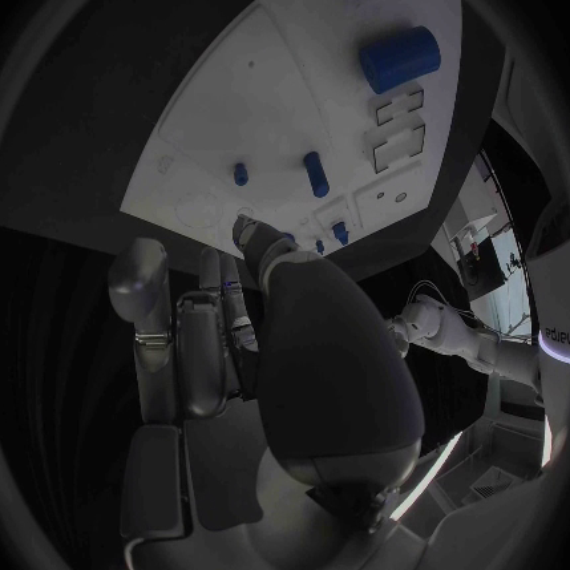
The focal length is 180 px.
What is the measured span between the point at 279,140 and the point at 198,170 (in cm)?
8.2

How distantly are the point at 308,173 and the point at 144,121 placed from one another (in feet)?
0.499

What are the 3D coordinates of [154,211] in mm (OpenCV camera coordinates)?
(-155, -72, 174)

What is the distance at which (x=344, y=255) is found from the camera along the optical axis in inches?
18.03

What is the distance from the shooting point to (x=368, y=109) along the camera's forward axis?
0.434 feet

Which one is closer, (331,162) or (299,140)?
(299,140)

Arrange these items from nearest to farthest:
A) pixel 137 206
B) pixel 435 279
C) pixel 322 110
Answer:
pixel 322 110 → pixel 137 206 → pixel 435 279

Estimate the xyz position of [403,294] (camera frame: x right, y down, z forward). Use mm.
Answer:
(822, 46, 1095)

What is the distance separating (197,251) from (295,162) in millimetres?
203

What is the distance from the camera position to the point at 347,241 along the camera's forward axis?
32.5cm

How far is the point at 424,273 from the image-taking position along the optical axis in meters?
1.146

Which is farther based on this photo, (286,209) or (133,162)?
(286,209)

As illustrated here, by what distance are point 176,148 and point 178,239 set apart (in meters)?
0.146

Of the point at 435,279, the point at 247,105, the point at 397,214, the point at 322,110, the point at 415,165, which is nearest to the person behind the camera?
the point at 247,105

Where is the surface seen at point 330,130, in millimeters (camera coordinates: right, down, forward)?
(46, -122, 151)

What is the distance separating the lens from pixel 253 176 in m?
0.165

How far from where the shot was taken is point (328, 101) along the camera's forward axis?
0.124m

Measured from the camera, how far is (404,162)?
19.6 centimetres

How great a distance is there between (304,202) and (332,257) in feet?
0.779

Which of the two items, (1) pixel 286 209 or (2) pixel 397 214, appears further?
(2) pixel 397 214

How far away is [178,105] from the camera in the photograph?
8.6cm

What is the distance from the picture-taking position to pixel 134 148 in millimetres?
108

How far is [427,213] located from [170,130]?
0.485 meters
